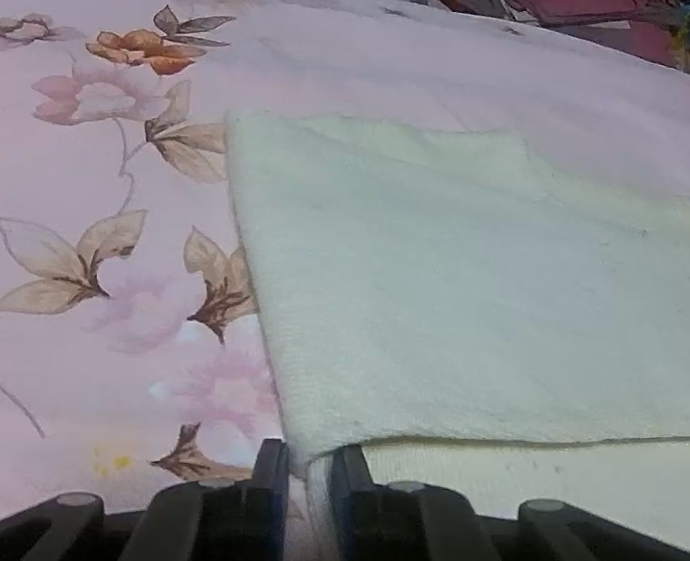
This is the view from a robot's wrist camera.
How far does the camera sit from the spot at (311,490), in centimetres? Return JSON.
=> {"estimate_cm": 14.9}
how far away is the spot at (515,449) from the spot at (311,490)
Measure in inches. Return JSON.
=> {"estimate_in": 2.4}
